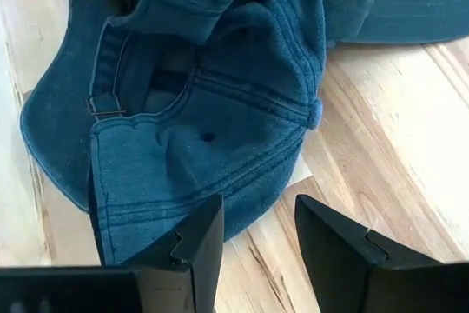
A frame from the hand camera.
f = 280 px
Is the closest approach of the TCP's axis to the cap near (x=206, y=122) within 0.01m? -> No
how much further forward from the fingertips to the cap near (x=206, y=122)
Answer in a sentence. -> Along where the gripper points, the separation between its tips and the cap near (x=206, y=122) is 0.072m.
